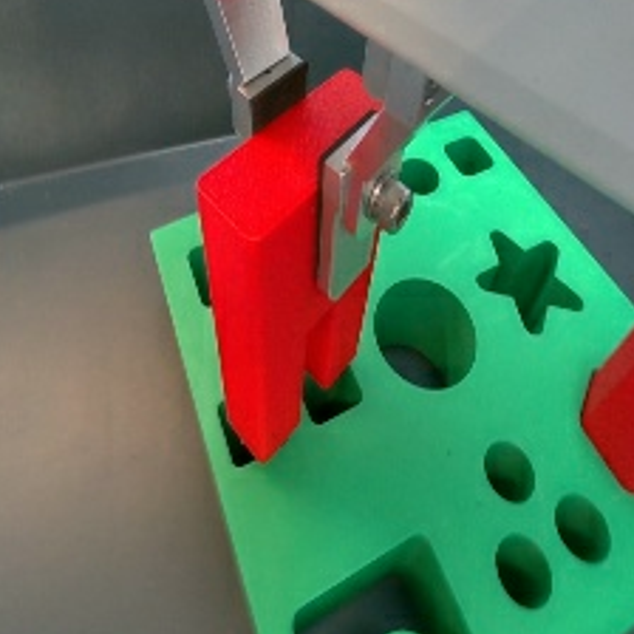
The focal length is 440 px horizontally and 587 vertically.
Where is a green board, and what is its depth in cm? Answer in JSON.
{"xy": [445, 510], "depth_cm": 18.7}
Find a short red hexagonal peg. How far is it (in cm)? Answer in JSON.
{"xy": [621, 406], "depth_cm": 18.3}
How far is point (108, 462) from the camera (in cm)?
24.7
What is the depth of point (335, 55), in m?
0.366
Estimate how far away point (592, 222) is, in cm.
33.3
